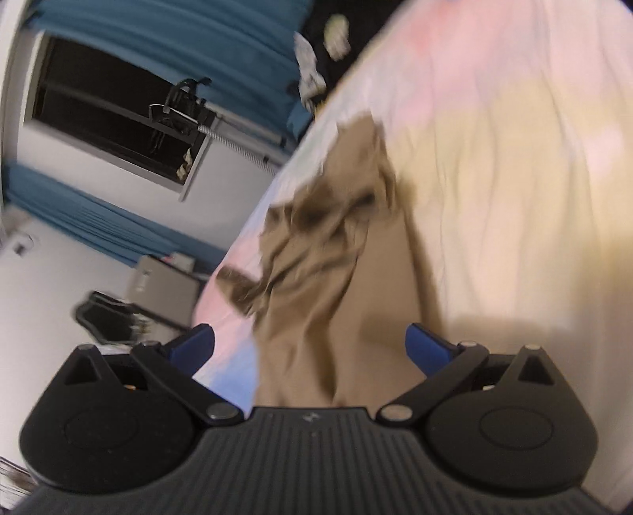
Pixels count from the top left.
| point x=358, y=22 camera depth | 78.4cm. |
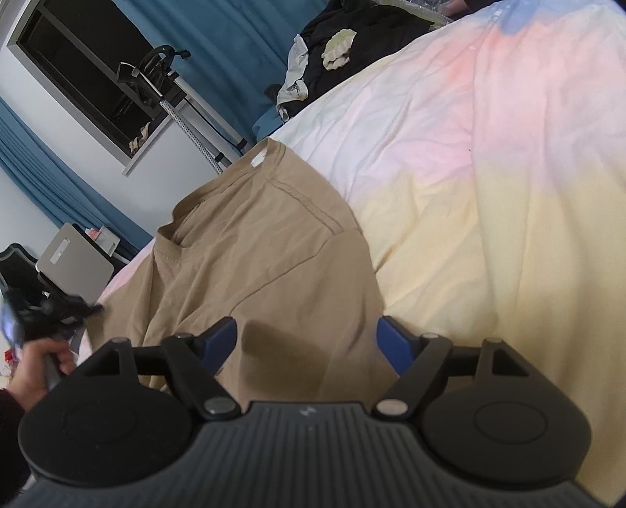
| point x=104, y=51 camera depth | 102.9cm. |
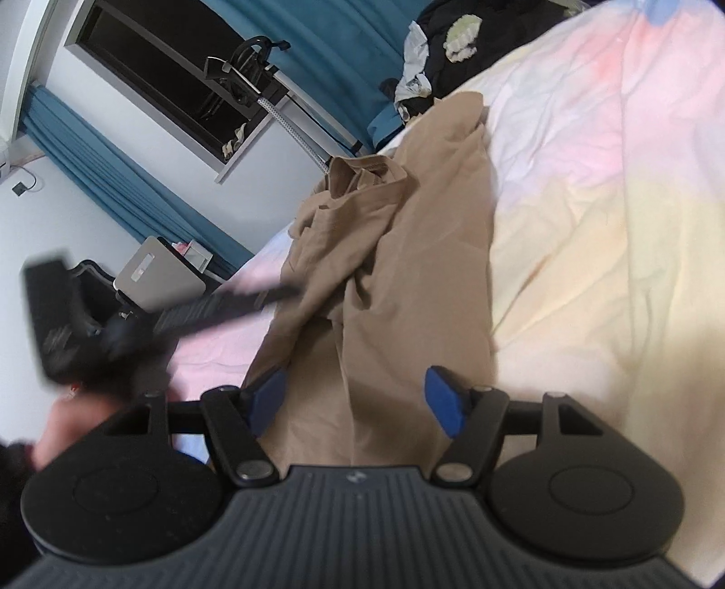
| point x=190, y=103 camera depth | 144.9cm. |
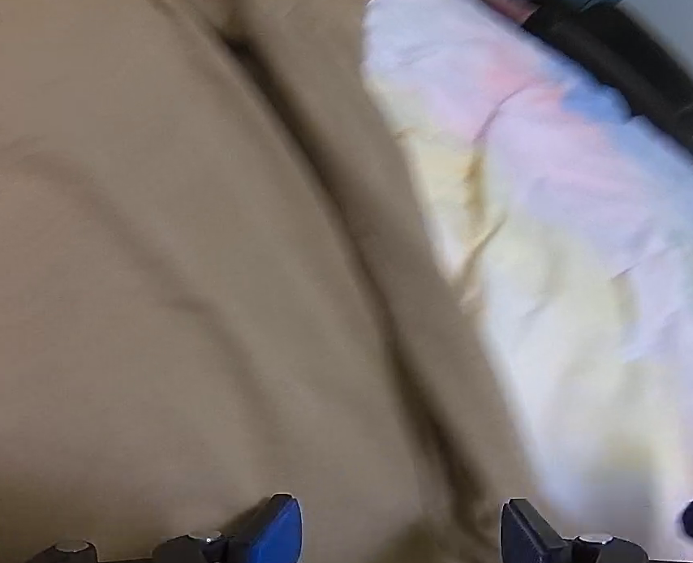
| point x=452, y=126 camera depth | 39.8cm. |
